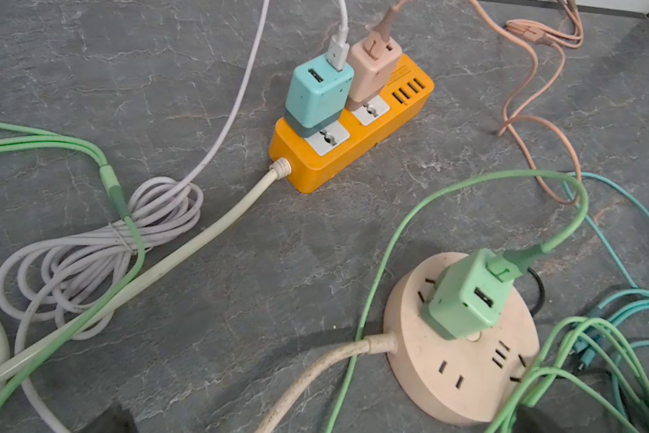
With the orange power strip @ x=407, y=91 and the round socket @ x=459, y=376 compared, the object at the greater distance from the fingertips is the orange power strip.
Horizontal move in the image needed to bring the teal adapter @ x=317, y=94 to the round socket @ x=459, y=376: right.
